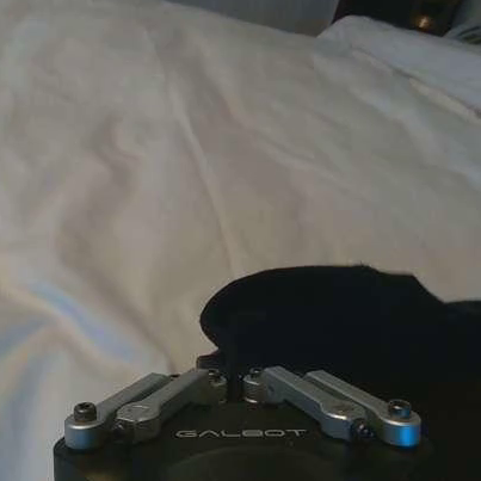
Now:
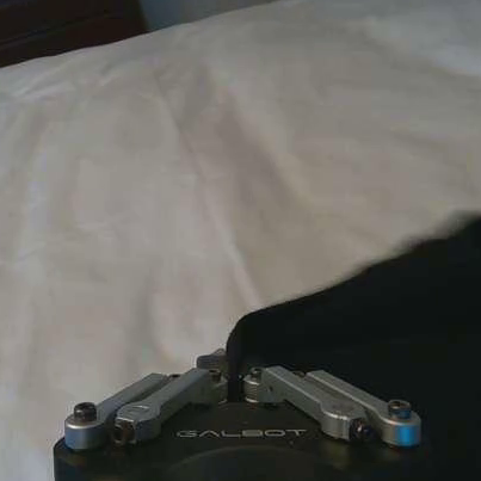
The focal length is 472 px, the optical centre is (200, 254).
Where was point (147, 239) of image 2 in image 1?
[116, 98]
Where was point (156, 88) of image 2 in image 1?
[141, 26]
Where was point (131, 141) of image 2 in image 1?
[113, 45]
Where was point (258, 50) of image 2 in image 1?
[229, 39]
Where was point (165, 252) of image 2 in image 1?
[129, 108]
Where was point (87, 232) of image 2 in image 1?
[65, 79]
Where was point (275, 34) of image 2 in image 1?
[244, 36]
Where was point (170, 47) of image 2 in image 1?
[156, 9]
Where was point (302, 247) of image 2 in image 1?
[232, 139]
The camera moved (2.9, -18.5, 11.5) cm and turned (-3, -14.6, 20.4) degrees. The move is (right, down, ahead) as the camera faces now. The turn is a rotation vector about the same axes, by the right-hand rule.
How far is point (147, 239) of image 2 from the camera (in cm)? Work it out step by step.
Match in image 1: (116, 98)
Lens distortion: small
With the camera's turn undone = (116, 98) rotated by (3, 14.6, -20.4) degrees = (181, 93)
Disparity in y = 93 − 239 = -146 px
Pixels from centre = 93 − 254 = -161 px
Depth = (focal length × move down − pixels from centre × move ahead) ÷ disparity = (472 × (-18.5) − (-161) × 11.5) ÷ (-146) = (-8732 − (-1851.5)) ÷ (-146) = -6880.5 ÷ (-146) = 47.1 cm
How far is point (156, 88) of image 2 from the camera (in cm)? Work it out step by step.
Match in image 1: (141, 26)
Lens distortion: small
With the camera's turn undone = (141, 26) rotated by (3, 14.6, -20.4) degrees = (178, 14)
Disparity in y = 14 − 88 = -74 px
Pixels from centre = 14 − 254 = -240 px
Depth = (focal length × move down − pixels from centre × move ahead) ÷ disparity = (472 × (-18.5) − (-240) × 11.5) ÷ (-74) = (-8732 − (-2760)) ÷ (-74) = -5972 ÷ (-74) = 80.7 cm
